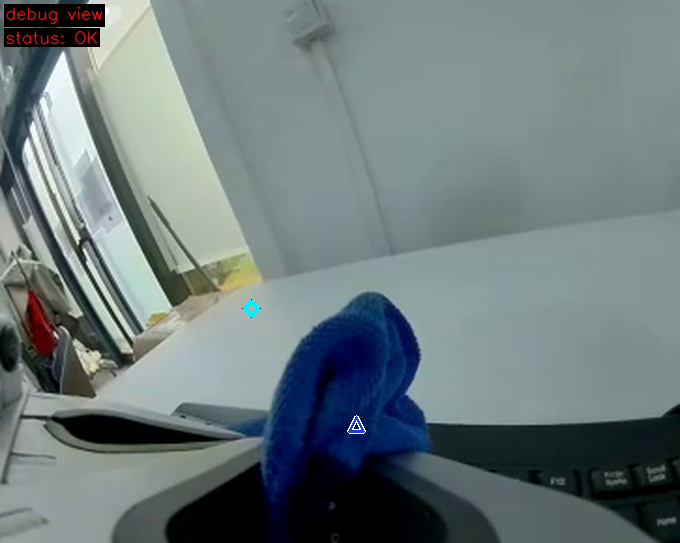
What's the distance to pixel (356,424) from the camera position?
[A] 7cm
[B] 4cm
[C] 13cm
[A]
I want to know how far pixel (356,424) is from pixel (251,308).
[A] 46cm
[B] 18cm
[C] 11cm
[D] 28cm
[A]
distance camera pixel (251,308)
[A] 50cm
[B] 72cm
[A]
